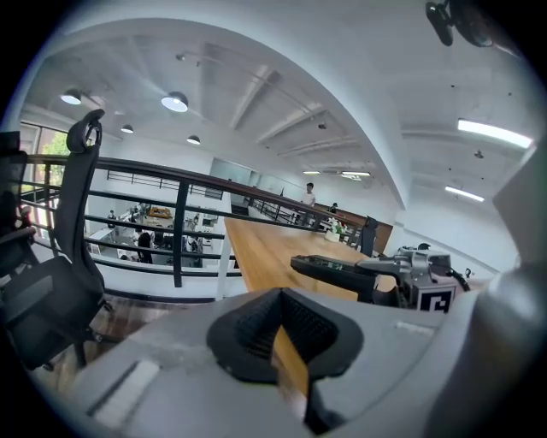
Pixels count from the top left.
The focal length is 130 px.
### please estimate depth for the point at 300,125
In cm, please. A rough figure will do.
Close to 344 centimetres.

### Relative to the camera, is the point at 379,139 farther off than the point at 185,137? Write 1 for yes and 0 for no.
0

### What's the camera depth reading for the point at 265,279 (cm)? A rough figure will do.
Maybe 33 centimetres.

